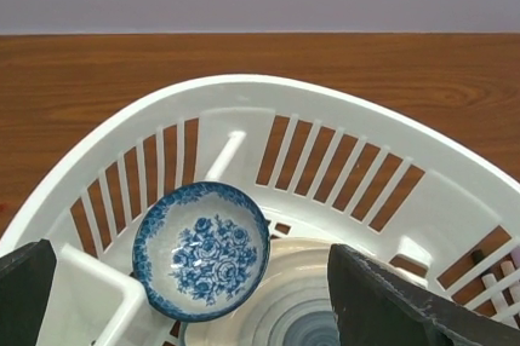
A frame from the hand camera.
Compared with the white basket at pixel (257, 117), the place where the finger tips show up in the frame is lower.
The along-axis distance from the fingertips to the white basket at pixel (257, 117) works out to 10.1 inches.
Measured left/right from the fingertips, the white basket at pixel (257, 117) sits 2.0 inches right.
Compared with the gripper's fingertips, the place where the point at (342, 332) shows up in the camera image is lower.
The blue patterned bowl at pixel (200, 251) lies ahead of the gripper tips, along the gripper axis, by 6.3 inches.
